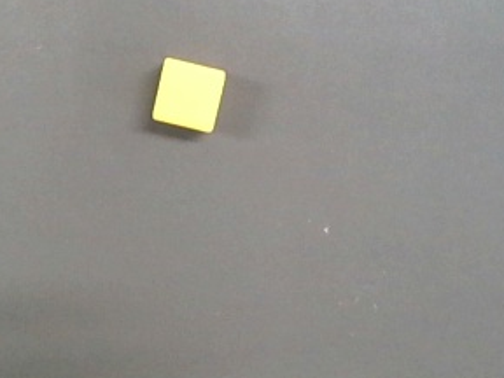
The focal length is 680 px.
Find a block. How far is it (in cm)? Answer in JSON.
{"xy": [189, 93], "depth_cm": 54.1}
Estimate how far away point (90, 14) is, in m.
0.58
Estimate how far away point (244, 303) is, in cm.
62.3
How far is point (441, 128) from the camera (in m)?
0.59
